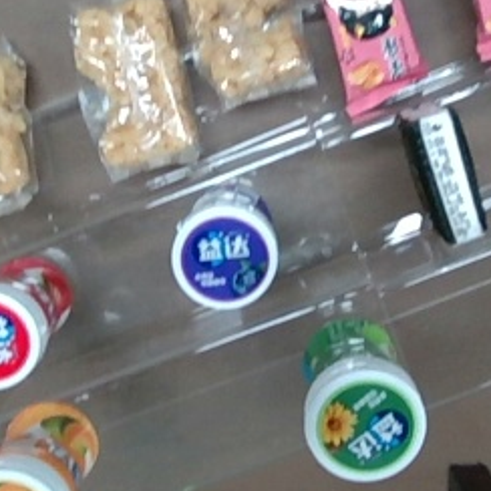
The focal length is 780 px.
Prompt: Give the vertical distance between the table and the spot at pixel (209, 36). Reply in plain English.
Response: Its height is 0.038 m.

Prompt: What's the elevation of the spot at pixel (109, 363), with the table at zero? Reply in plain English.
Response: It's 0.000 m up.

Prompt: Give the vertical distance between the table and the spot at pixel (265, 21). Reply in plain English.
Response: It's 0.038 m up.

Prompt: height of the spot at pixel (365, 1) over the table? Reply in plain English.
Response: It's 0.067 m up.

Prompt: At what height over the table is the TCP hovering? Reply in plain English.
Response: I'd estimate 0.416 m.

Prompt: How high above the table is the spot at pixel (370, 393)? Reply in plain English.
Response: Its height is 0.232 m.

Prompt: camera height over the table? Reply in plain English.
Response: The camera is at 0.561 m.

